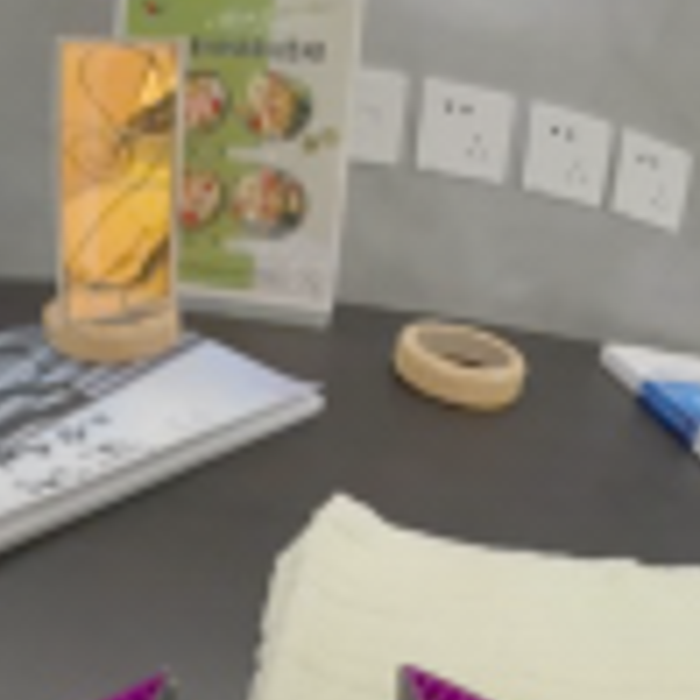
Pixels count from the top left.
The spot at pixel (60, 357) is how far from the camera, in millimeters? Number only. 411
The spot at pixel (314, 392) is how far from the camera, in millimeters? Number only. 404
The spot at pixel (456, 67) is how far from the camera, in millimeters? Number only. 530
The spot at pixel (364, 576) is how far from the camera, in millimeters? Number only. 251
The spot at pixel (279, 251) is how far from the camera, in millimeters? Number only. 537
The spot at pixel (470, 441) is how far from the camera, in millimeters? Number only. 399
